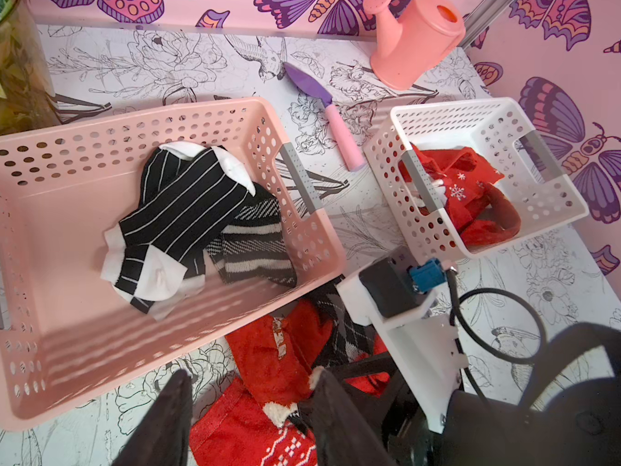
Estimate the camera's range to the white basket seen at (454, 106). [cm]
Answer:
Approximately 51.6 centimeters
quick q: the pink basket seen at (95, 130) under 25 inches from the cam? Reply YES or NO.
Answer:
YES
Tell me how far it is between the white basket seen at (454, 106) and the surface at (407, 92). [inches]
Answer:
Approximately 5.2 inches
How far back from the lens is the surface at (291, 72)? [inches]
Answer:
Approximately 19.0 inches
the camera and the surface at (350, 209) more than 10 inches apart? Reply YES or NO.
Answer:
YES
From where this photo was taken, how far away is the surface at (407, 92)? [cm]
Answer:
Approximately 62.4 centimeters
